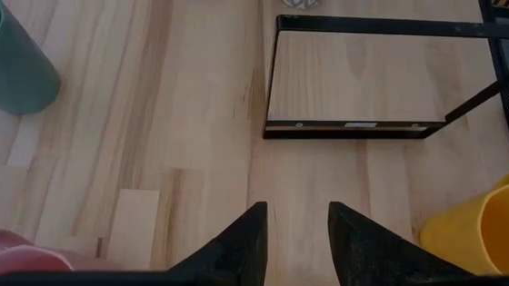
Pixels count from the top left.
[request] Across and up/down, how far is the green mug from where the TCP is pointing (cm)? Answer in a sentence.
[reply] To point right at the green mug, I need to shift 26.0 centimetres to the left and 3.6 centimetres up.
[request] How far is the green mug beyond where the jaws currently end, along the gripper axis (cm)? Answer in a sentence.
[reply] The green mug lies ahead of the gripper tips, along the gripper axis, by 20.0 centimetres.
